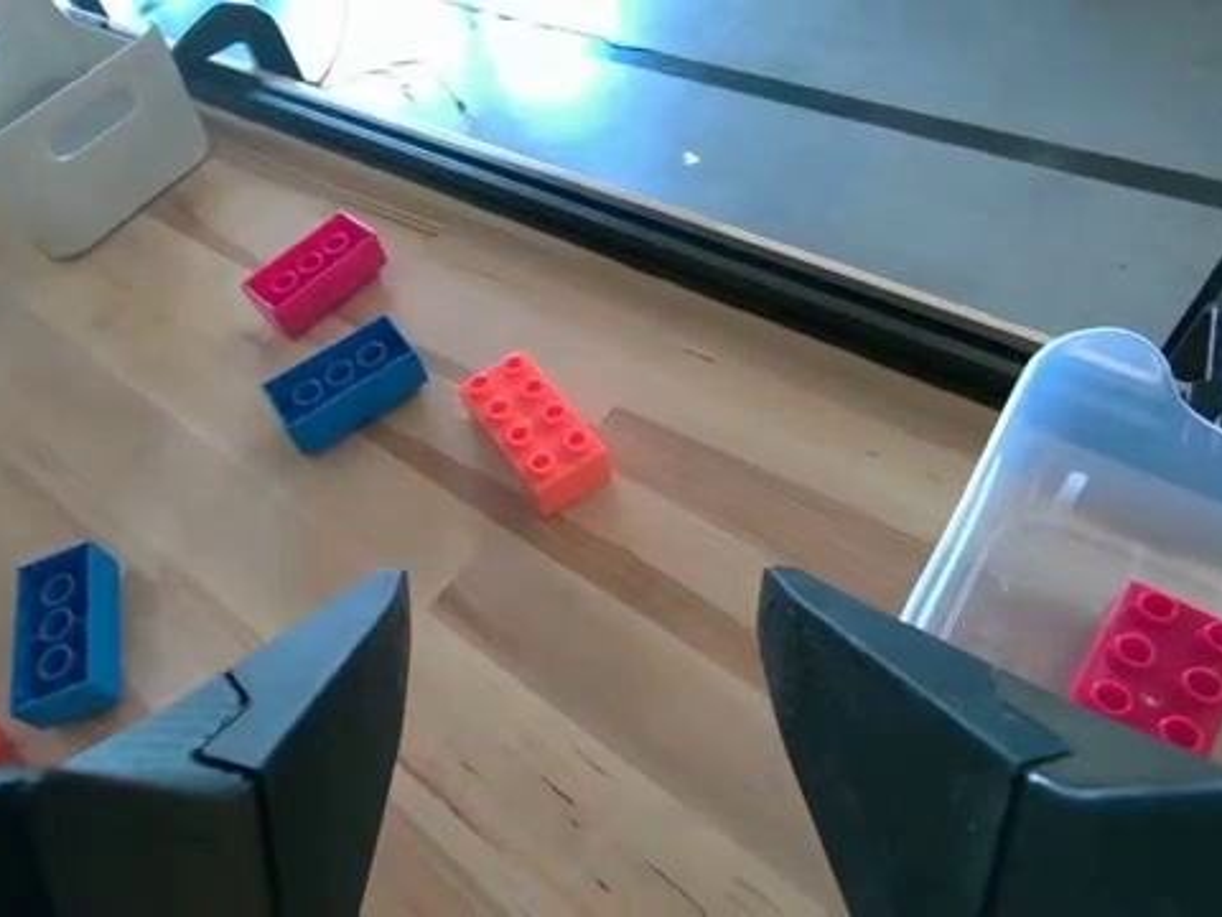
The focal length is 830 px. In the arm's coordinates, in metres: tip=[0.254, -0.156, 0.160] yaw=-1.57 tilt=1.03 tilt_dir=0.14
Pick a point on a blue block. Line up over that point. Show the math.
Blue block: pixel (360, 378)
Spot straight below the gripper: (684, 870)
Gap right in the picture ≈ -0.115 m
Gap up in the picture ≈ 0.198 m
Picture right, in the arm's axes = (cos(yaw), sin(yaw)) = (cos(-1.57), sin(-1.57)) = (0.001, -1.000)
Picture up, in the arm's axes = (-sin(yaw), cos(yaw)) = (1.000, 0.001)
Move = gap right × picture right + gap up × picture up = -0.115 × (0.001, -1.000) + 0.198 × (1.000, 0.001) = (0.198, 0.115) m
Goal = tip + move = (0.254, -0.156) + (0.198, 0.115) = (0.452, -0.041) m
Length of the move = √(0.198² + 0.115²) = 0.229 m
Lined up already (within 0.02 m)? 0.229 ≥ 0.02, so no
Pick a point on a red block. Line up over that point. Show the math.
Red block: pixel (1169, 653)
Spot straight below the gripper: (684, 870)
Gap right in the picture ≈ 0.140 m
Gap up in the picture ≈ 0.044 m
Picture right, in the arm's axes = (cos(yaw), sin(yaw)) = (cos(-1.57), sin(-1.57)) = (0.001, -1.000)
Picture up, in the arm's axes = (-sin(yaw), cos(yaw)) = (1.000, 0.001)
Move = gap right × picture right + gap up × picture up = 0.140 × (0.001, -1.000) + 0.044 × (1.000, 0.001) = (0.044, -0.140) m
Goal = tip + move = (0.254, -0.156) + (0.044, -0.140) = (0.298, -0.296) m
Length of the move = √(0.044² + (-0.140)²) = 0.147 m
Lined up already (within 0.02 m)? 0.147 ≥ 0.02, so no
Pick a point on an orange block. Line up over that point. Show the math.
Orange block: pixel (546, 441)
Spot straight below the gripper: (684, 870)
Gap right in the picture ≈ -0.033 m
Gap up in the picture ≈ 0.147 m
Picture right, in the arm's axes = (cos(yaw), sin(yaw)) = (cos(-1.57), sin(-1.57)) = (0.001, -1.000)
Picture up, in the arm's axes = (-sin(yaw), cos(yaw)) = (1.000, 0.001)
Move = gap right × picture right + gap up × picture up = -0.033 × (0.001, -1.000) + 0.147 × (1.000, 0.001) = (0.147, 0.033) m
Goal = tip + move = (0.254, -0.156) + (0.147, 0.033) = (0.401, -0.123) m
Length of the move = √(0.147² + 0.033²) = 0.151 m
Lined up already (within 0.02 m)? 0.151 ≥ 0.02, so no
